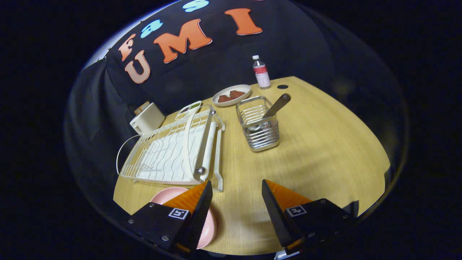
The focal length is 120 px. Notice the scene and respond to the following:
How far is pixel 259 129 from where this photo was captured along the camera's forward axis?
22.3 centimetres

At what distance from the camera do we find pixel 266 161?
23.4cm

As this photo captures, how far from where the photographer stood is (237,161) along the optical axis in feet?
0.852

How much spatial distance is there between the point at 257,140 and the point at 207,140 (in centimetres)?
14.9

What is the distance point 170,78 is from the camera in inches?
24.22

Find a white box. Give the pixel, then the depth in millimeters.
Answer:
[147,118], 531 millimeters

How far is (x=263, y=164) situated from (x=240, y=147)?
8.0 centimetres

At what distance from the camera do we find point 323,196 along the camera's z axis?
13.4cm

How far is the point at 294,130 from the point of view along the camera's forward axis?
0.263 metres

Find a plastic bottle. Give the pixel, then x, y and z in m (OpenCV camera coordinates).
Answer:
[261,72], at (0.117, -0.318, 0.448)

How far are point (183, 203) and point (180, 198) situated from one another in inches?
0.43

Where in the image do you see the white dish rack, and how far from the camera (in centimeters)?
(169, 153), 35.6 centimeters

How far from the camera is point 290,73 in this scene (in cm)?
57.9

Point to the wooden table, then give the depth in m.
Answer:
[317,151], 0.199 m

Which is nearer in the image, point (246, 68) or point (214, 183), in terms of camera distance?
point (214, 183)

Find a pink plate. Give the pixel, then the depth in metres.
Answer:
(169, 195), 0.215 metres

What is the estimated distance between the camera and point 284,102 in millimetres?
158

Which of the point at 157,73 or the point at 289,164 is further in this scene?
the point at 157,73

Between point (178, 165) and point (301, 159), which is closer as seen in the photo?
point (301, 159)

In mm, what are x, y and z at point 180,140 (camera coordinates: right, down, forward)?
(-196, 22, 388)

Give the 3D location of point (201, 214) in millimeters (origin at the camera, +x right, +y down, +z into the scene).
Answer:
(-30, 81, 79)

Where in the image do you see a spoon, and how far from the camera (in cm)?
(276,105), 17.5 cm

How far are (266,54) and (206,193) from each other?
0.744 metres
